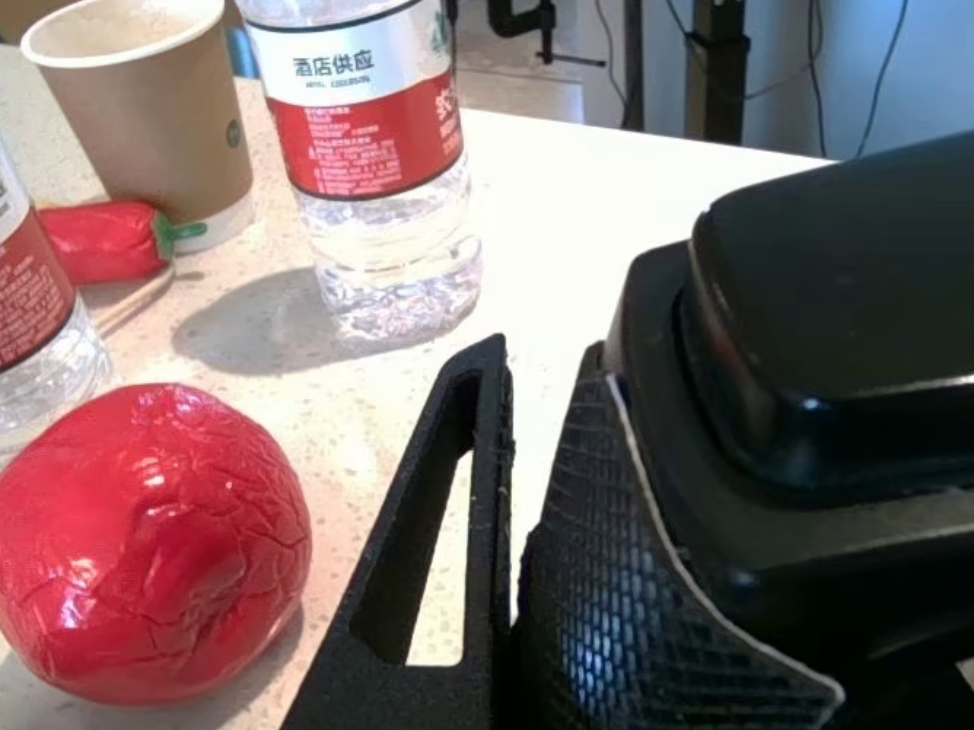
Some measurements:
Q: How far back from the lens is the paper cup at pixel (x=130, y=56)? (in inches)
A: 14.2
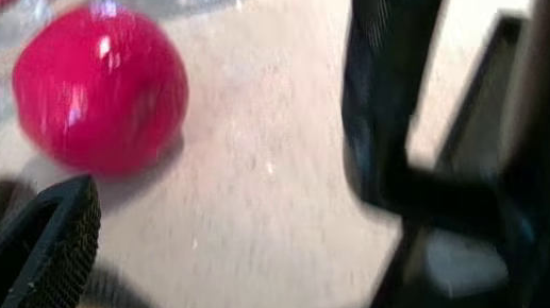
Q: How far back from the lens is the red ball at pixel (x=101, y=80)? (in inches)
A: 12.0
